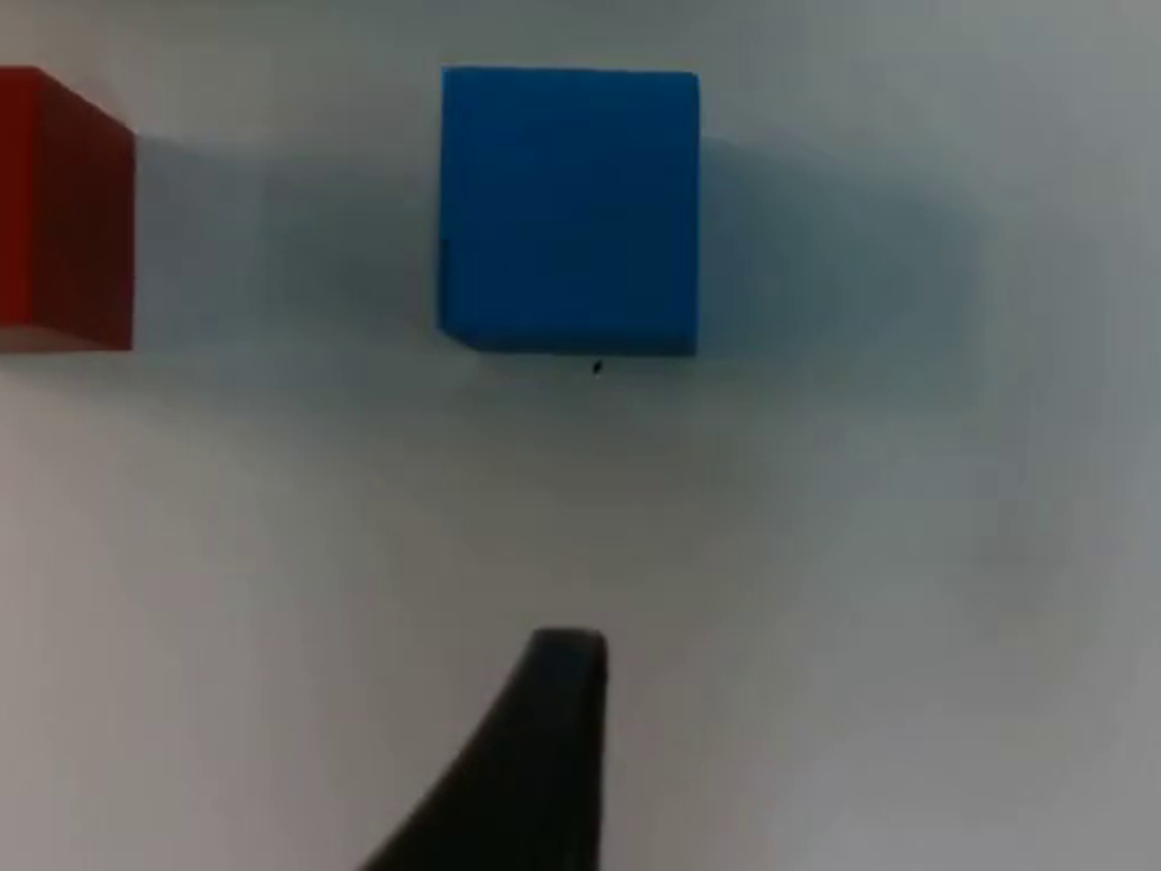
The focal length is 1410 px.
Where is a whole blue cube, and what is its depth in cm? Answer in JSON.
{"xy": [572, 203], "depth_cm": 26.8}
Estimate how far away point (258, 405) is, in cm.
31.5
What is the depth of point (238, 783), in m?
0.306
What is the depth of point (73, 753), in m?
0.307
